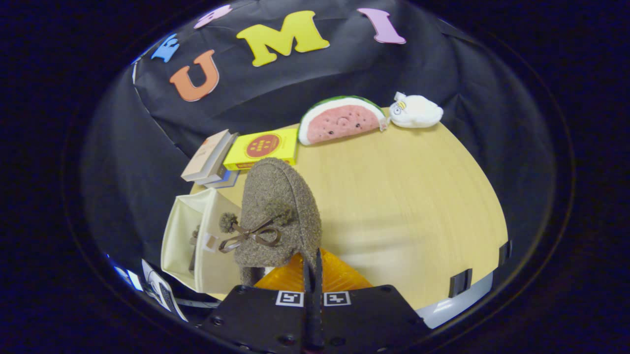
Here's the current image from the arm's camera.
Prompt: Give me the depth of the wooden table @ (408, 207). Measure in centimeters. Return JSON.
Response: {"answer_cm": 32.3}

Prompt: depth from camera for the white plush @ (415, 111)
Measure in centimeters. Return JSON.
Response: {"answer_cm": 38.4}

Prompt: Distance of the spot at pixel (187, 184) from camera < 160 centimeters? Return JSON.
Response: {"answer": true}

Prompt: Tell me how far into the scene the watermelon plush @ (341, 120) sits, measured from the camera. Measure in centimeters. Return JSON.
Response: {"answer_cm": 45.2}

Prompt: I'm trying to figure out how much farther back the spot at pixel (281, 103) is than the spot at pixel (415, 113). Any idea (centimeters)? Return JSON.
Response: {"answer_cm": 28.3}

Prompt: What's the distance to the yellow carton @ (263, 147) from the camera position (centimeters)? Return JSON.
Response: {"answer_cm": 51.1}

